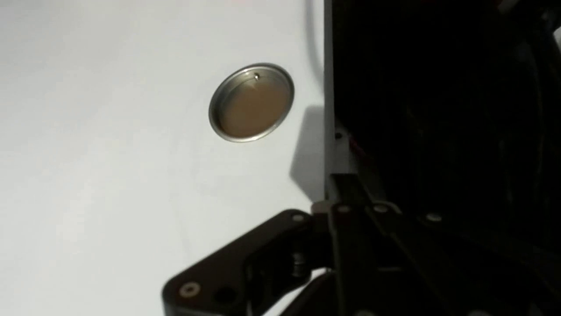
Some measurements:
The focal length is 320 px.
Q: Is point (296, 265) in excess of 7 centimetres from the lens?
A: yes
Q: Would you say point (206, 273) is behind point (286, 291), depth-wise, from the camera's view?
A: no
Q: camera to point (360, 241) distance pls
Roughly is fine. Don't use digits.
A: ten centimetres
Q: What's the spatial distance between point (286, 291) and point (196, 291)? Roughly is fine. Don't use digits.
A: four centimetres
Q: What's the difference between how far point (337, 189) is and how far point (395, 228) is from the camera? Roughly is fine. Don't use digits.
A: four centimetres
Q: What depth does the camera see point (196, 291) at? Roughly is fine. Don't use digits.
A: eight centimetres
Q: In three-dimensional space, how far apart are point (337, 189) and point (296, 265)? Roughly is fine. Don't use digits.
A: four centimetres
